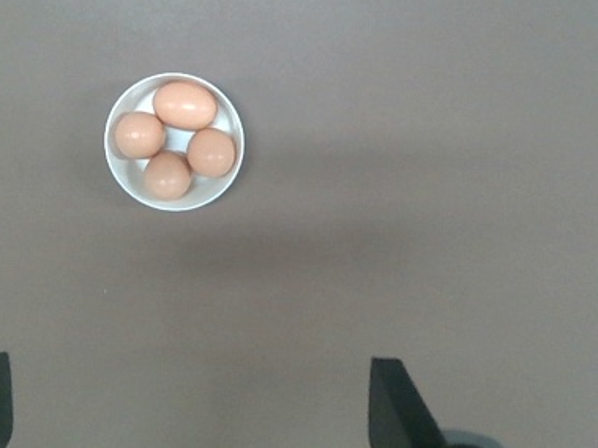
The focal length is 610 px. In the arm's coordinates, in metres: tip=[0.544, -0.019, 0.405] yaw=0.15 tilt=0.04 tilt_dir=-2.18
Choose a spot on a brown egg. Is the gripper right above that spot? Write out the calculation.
Brown egg: pixel (212, 147)
Spot straight below the gripper: (231, 157)
Error right in the picture ≈ -0.016 m
Error up in the picture ≈ 0.008 m
Picture right, in the arm's axes = (cos(yaw), sin(yaw)) = (cos(0.15), sin(0.15)) = (0.989, 0.149)
Picture up, in the arm's axes = (-sin(yaw), cos(yaw)) = (-0.149, 0.989)
Move = error right × picture right + error up × picture up = -0.016 × (0.989, 0.149) + 0.008 × (-0.149, 0.989) = (-0.017, 0.006) m
New position = tip + move = (0.544, -0.019) + (-0.017, 0.006) = (0.527, -0.013) m
Distance to move = √((-0.017)² + 0.006²) = 0.018 m
Lined up (within 0.02 m)? 0.018 < 0.02, so yes
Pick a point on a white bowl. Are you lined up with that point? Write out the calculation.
White bowl: pixel (128, 171)
Spot straight below the gripper: (231, 157)
Error right in the picture ≈ -0.091 m
Error up in the picture ≈ -0.015 m
Picture right, in the arm's axes = (cos(yaw), sin(yaw)) = (cos(0.15), sin(0.15)) = (0.989, 0.149)
Picture up, in the arm's axes = (-sin(yaw), cos(yaw)) = (-0.149, 0.989)
Move = error right × picture right + error up × picture up = -0.091 × (0.989, 0.149) + (-0.015) × (-0.149, 0.989) = (-0.088, -0.028) m
New position = tip + move = (0.544, -0.019) + (-0.088, -0.028) = (0.456, -0.047) m
Distance to move = √((-0.088)² + (-0.028)²) = 0.092 m
Lined up (within 0.02 m)? 0.092 ≥ 0.02, so no
